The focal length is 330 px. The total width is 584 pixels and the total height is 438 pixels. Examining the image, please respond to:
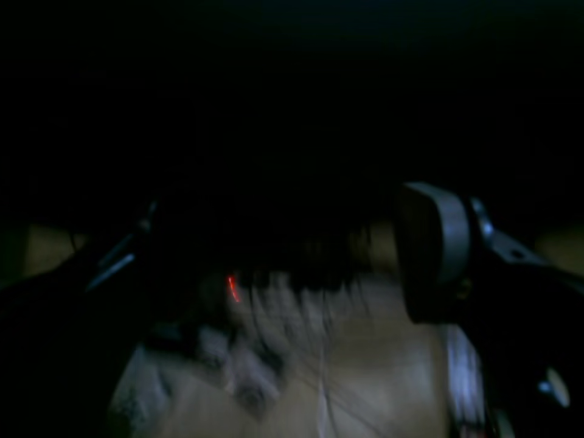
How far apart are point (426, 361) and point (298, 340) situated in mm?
289

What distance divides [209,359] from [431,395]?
1.664ft

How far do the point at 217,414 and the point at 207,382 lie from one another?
7.4 cm

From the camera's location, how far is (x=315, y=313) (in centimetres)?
76.0

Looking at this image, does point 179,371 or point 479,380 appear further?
point 179,371

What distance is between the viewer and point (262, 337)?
790 millimetres

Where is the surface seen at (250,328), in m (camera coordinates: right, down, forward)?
(-0.099, 0.264, 0.797)

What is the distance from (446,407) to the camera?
68.7cm

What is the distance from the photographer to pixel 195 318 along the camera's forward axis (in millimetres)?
809

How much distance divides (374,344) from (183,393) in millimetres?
472

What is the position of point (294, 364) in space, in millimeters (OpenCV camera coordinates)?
(7, 338, 764)

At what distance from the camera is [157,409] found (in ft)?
2.56

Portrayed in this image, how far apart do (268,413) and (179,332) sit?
281 mm

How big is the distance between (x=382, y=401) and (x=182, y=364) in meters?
0.47

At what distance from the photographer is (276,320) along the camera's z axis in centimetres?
79.0

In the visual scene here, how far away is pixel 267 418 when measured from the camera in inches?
29.37

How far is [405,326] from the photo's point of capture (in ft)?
2.43

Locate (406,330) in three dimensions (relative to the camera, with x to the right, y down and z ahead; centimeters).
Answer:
(26.1, 25.3, 73.7)

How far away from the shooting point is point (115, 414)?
0.78 metres
